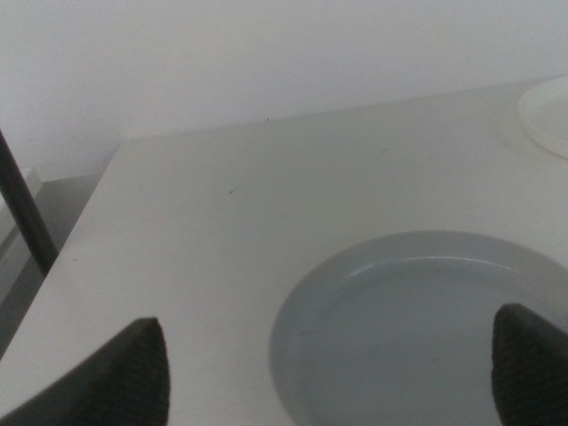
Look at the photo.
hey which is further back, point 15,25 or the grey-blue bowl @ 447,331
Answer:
Point 15,25
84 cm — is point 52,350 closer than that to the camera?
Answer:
Yep
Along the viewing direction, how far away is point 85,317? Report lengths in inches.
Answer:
14.7 in
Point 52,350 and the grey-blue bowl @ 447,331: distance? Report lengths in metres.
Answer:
0.246 m
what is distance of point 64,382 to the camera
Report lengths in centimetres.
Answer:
9.1 cm
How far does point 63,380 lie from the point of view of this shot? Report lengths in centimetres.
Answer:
9.2 cm
